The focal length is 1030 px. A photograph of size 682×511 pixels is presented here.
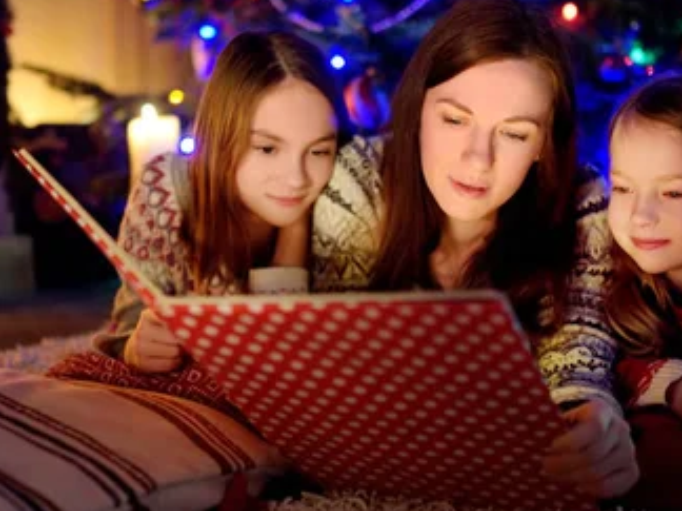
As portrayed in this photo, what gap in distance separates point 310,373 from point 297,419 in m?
0.13

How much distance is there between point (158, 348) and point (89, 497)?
0.36 metres

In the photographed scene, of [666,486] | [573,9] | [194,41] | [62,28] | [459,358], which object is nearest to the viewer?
[459,358]

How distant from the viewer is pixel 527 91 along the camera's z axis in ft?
4.37

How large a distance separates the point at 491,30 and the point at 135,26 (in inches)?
115

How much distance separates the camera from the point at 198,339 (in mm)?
1008

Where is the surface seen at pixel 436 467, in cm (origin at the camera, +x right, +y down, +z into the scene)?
(11, 24, 115)

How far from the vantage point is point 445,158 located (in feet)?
4.49

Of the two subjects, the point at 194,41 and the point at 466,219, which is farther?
the point at 194,41

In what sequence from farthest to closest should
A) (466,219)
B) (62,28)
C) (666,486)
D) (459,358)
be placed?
(62,28) → (466,219) → (666,486) → (459,358)

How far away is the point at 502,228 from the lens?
1.47 meters

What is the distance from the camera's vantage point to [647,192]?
132cm

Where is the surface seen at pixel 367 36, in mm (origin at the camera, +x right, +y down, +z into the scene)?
(65, -546, 2581)

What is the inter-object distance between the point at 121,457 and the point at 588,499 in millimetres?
515

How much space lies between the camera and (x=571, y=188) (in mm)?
1433

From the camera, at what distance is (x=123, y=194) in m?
3.03

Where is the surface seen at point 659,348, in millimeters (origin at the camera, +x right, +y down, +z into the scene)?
(428, 124, 1403)

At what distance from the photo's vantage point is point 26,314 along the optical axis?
2668mm

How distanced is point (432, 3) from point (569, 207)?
1361 millimetres

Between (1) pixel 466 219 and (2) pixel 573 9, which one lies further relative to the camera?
(2) pixel 573 9

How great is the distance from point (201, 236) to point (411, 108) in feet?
1.13

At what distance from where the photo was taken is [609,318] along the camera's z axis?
141 centimetres

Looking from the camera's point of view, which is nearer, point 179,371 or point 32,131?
point 179,371
